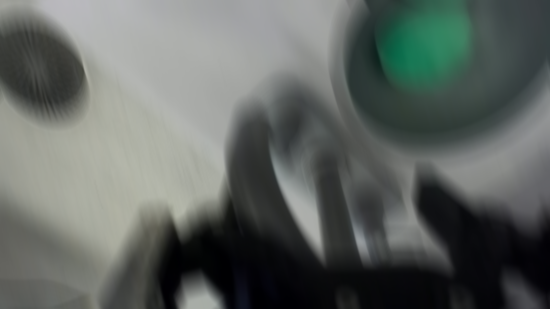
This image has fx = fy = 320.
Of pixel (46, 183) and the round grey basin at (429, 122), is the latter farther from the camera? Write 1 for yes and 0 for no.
0

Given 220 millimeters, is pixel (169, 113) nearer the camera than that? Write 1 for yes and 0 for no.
0

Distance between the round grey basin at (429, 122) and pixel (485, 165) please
62 millimeters

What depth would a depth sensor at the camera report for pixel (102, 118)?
902 millimeters

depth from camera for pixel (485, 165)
269 millimeters

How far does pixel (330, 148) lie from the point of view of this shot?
262 millimeters

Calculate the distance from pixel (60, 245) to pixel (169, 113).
1151 millimeters

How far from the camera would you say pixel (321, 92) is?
259 millimeters

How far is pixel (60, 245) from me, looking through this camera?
1137 millimeters

